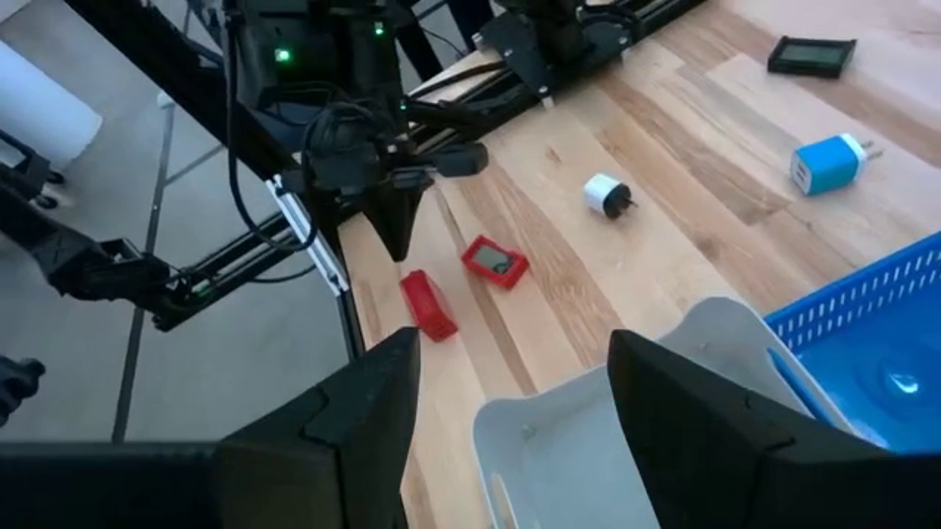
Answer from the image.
Q1. gripper aperture needed for the red block seen at 427,301, in cm? Round it. Reply in plain English.
A1. The true width of the red block seen at 427,301 is 3 cm.

Q2. Do you know how wide the small red-framed digital clock seen at 502,265 is, in cm? Round it. Reply in plain English.
A2. The small red-framed digital clock seen at 502,265 measures 4 cm across.

Q3. How far is the small red-framed digital clock seen at 502,265 from me, looking through this camera, in cm? Round it. Reply in plain English.
A3. The small red-framed digital clock seen at 502,265 sits 47 cm from the camera.

